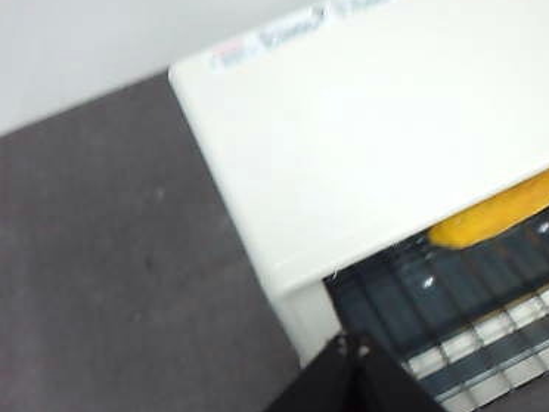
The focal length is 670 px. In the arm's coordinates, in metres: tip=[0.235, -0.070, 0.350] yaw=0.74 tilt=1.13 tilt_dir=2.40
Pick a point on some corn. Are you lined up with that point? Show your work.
Corn: pixel (520, 200)
Where the gripper would land, going straight down: below the picture
Offset right in the picture ≈ 0.062 m
Offset up in the picture ≈ 0.200 m
Picture right, in the arm's axes = (cos(yaw), sin(yaw)) = (cos(0.74), sin(0.74)) = (0.738, 0.674)
Picture up, in the arm's axes = (-sin(yaw), cos(yaw)) = (-0.674, 0.738)
Move = offset right · picture right + offset up · picture up = 0.062 · (0.738, 0.674) + 0.200 · (-0.674, 0.738) = (-0.089, 0.189) m
New position = tip + move = (0.235, -0.070) + (-0.089, 0.189) = (0.146, 0.119) m
Length of the move = √((-0.089)² + 0.189²) = 0.209 m
Lined up (within 0.02 m)? 0.209 ≥ 0.02, so no
